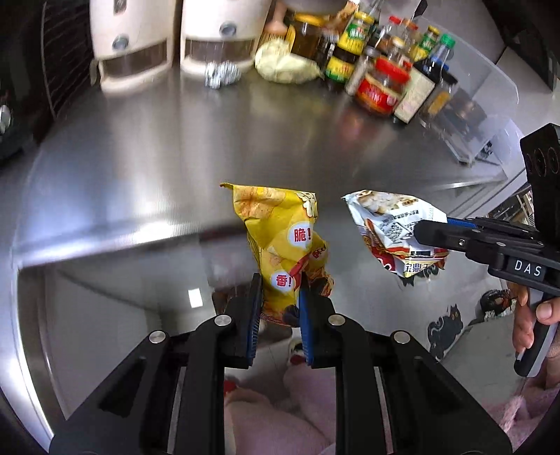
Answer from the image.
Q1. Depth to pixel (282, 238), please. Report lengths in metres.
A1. 0.100 m

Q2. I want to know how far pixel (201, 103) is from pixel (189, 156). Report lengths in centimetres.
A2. 11.1 cm

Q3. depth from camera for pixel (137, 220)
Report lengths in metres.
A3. 0.159 m

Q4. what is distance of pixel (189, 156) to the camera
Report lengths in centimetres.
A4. 20.3 cm

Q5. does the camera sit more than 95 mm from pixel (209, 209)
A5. yes

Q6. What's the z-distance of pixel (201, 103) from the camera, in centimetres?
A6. 25.2 cm

